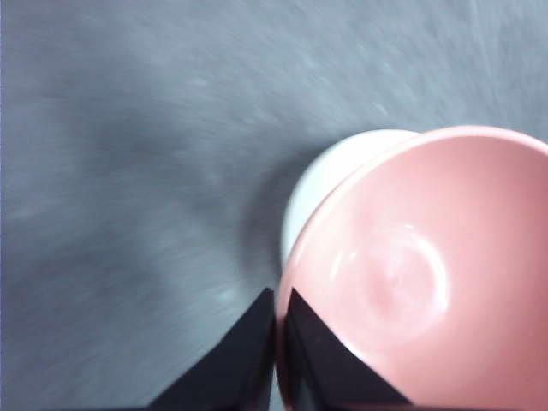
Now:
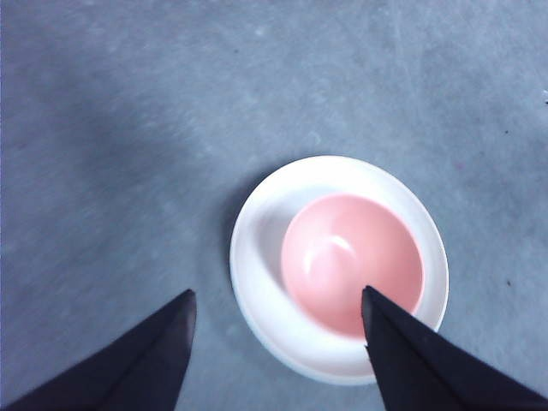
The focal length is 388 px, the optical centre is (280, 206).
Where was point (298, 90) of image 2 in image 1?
[363, 56]
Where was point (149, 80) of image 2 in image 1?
[199, 32]
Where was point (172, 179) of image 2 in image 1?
[220, 144]
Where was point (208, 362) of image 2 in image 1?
hidden
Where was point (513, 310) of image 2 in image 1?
out of view
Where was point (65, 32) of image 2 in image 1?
out of view
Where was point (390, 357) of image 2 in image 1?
on the gripper
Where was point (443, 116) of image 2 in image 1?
[523, 98]
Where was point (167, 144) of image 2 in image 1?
[216, 104]
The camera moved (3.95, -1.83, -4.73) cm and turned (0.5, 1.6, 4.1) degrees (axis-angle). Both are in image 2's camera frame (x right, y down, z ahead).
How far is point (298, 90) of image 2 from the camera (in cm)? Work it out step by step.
Match in image 1: (363, 56)
Lens distortion: small
With the camera's turn undone = (363, 56) rotated by (-0.5, -1.6, -4.1) degrees = (341, 56)
Shift in x = 341 − 298 = 43 px
Pixels from centre = 341 − 280 = 61 px
Depth = (focal length × move right − pixels from centre × move ahead) / shift = (388 × 3.95 − 61 × (-4.73)) / 43 = (1532.6 − (-288.53)) / 43 = 1821.13 / 43 = 42.4 cm
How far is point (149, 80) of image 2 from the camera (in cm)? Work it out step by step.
Match in image 1: (199, 32)
Lens distortion: small
With the camera's turn undone = (199, 32) rotated by (-0.5, -1.6, -4.1) degrees = (176, 42)
Shift in y = 42 − 80 = -38 px
Pixels from centre = 42 − 206 = -164 px
Depth = (focal length × move down − pixels from centre × move ahead) / shift = (388 × (-1.83) − (-164) × (-4.73)) / (-38) = (-710.04 − 775.72) / (-38) = -1485.76 / (-38) = 39.1 cm
